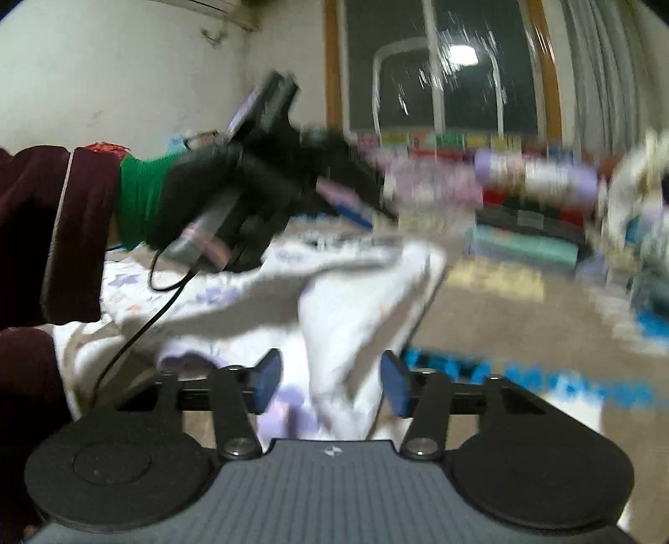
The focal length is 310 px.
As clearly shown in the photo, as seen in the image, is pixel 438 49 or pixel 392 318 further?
pixel 438 49

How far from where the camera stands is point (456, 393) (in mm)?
81

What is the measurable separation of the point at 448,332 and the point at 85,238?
0.982ft

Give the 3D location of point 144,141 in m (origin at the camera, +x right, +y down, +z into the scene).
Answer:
(-1.154, -0.874, 1.527)

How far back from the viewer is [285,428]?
16.7 cm

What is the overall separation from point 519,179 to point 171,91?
212.9 cm

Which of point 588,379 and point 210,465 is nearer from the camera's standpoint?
point 210,465

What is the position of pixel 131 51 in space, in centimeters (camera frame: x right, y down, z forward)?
(-126.0, -146.4, 124.3)

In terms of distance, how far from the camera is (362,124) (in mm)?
1900

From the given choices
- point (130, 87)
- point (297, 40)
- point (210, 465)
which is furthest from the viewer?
point (297, 40)

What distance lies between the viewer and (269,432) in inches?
6.50

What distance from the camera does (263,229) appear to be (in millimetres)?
227

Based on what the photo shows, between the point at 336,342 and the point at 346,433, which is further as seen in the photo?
the point at 336,342

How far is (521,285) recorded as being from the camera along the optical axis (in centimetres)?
37.8

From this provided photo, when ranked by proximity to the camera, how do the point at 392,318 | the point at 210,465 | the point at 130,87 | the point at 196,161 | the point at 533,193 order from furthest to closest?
the point at 130,87, the point at 533,193, the point at 392,318, the point at 196,161, the point at 210,465

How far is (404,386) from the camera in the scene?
9.3 centimetres

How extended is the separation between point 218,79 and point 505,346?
253.5 cm

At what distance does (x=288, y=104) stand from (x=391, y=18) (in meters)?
2.184

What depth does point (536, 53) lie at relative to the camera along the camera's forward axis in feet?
3.948

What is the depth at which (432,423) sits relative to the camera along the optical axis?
0.065 meters

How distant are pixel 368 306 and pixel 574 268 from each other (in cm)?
42.0

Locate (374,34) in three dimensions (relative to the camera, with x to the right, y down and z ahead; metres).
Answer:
(0.303, -1.722, 1.640)

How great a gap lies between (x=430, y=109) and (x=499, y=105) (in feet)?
1.448
